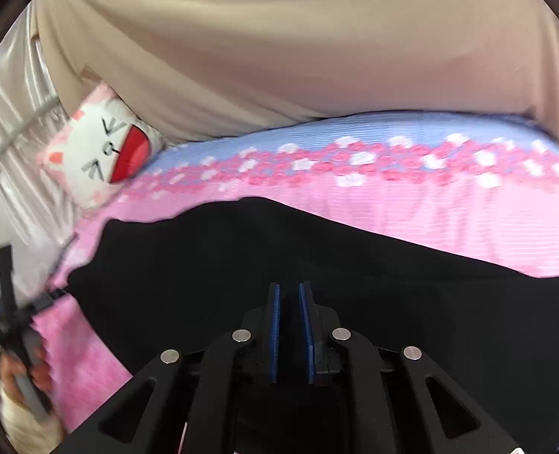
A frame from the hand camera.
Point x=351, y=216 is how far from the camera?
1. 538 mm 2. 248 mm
2
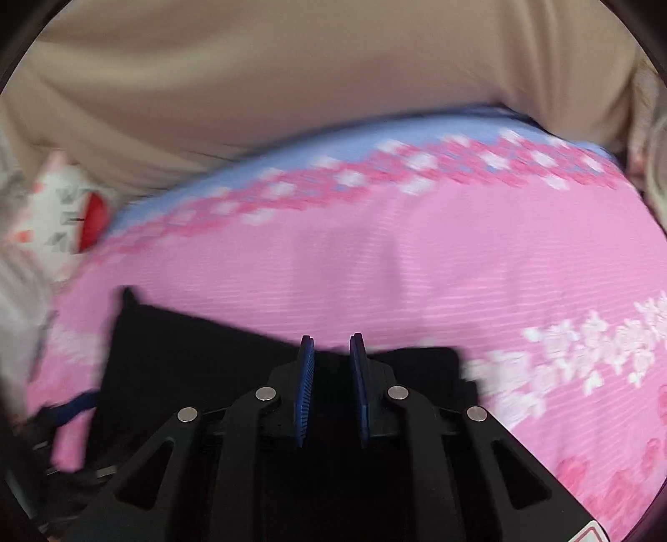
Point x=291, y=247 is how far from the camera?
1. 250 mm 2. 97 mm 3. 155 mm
1
